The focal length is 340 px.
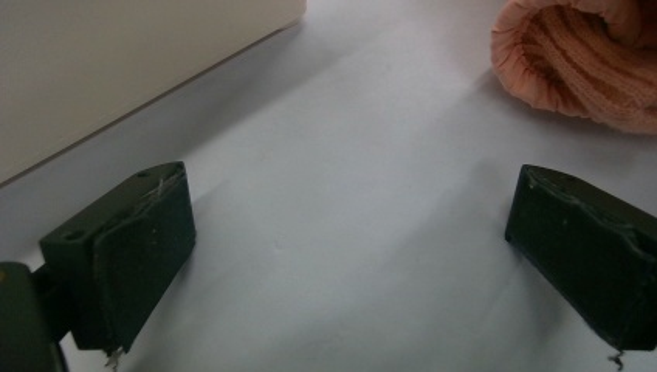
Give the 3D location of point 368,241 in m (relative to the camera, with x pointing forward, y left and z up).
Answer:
(0.096, -0.011, -0.016)

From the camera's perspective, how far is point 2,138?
9.0 centimetres

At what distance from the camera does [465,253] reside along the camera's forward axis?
0.314ft

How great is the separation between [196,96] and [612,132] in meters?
0.144

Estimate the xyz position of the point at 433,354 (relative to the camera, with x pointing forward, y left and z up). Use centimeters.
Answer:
(8.5, -2.6, -4.2)

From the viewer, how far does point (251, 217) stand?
3.86 inches

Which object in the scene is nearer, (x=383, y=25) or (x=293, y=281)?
(x=293, y=281)

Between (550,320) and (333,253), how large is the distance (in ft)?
0.184

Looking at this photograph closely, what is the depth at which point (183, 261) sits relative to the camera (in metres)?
0.083

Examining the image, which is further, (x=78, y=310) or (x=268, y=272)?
(x=268, y=272)

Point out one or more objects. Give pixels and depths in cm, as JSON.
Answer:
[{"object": "ribbed pink cuff", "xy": [578, 64], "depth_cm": 8.9}]

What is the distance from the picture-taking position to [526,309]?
3.31 inches

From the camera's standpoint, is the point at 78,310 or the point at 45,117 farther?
the point at 45,117

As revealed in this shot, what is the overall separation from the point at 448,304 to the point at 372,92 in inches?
2.86

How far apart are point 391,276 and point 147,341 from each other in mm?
65

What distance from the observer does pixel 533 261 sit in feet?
0.253

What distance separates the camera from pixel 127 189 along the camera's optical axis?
2.83 inches

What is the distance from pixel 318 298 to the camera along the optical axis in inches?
3.52
